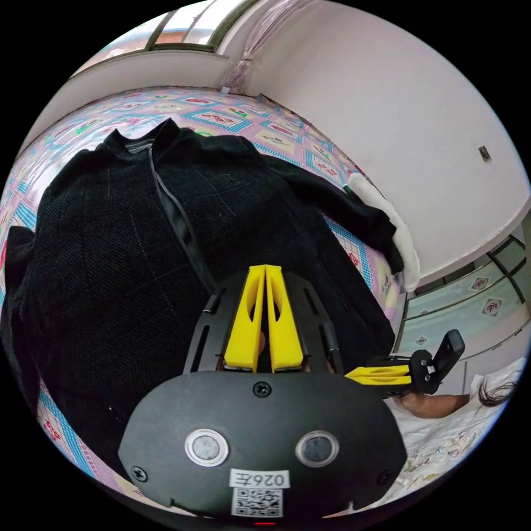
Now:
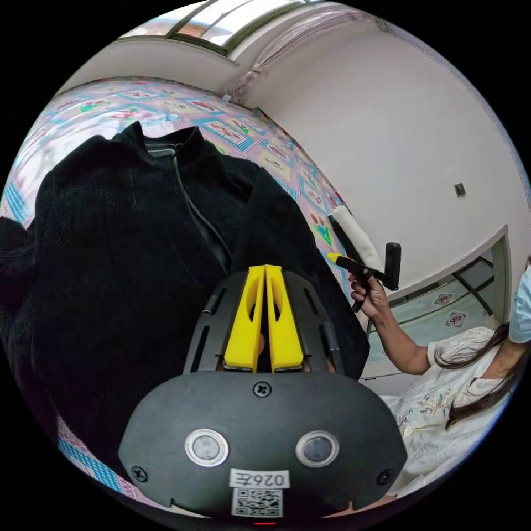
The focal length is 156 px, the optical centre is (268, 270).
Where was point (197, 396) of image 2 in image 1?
on the gripper
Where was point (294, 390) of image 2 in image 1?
on the gripper
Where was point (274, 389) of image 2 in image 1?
on the gripper
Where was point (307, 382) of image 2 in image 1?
on the gripper
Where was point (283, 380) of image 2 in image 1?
on the gripper
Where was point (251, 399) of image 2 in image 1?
on the gripper
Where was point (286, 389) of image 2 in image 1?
on the gripper
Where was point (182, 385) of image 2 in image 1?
on the gripper
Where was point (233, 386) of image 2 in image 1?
on the gripper
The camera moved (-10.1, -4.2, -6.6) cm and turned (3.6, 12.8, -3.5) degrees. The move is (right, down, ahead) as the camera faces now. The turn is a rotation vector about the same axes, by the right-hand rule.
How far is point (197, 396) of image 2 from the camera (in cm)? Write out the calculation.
Match in image 1: it moves with the camera, so can't triangulate
Depth by eye ≈ 4.1 cm
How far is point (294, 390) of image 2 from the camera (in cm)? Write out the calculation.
Match in image 1: it moves with the camera, so can't triangulate
Depth by eye ≈ 4.5 cm
